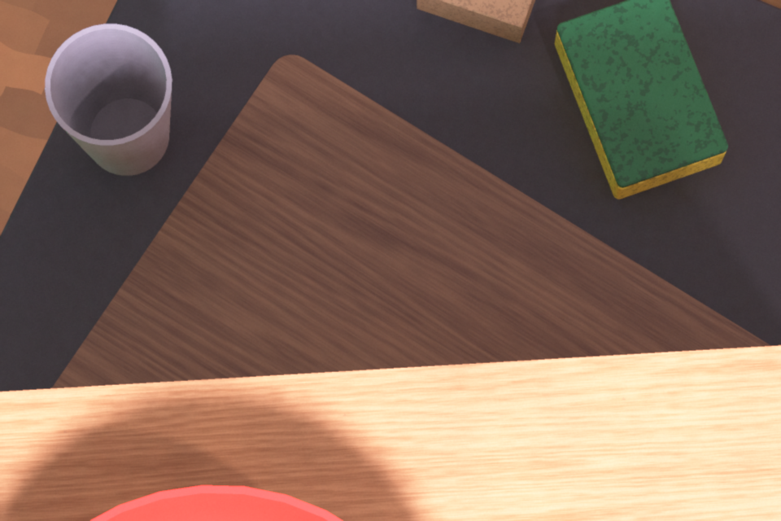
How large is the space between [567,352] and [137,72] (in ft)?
0.984

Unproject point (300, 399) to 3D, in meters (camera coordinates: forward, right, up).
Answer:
(1.061, -0.038, -0.058)

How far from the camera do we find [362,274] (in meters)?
1.494

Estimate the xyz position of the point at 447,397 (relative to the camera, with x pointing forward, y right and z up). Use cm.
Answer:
(106.1, 2.4, -5.8)

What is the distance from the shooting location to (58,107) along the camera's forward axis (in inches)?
56.13

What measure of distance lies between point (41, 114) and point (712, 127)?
103.4 centimetres

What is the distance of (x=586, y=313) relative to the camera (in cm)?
148.8

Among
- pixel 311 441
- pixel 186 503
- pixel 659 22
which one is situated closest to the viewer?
pixel 186 503

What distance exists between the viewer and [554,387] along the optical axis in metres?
1.062

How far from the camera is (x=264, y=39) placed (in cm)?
152.9

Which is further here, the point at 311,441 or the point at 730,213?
the point at 730,213

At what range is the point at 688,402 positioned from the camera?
3.478ft

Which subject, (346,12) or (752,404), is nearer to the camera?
(752,404)

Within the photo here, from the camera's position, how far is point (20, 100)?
237.8 centimetres

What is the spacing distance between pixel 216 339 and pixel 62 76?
18.0cm

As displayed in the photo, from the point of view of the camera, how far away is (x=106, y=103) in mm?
1515

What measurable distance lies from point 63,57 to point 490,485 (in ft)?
1.586

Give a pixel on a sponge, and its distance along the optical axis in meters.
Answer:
[640,94], 1.486 meters
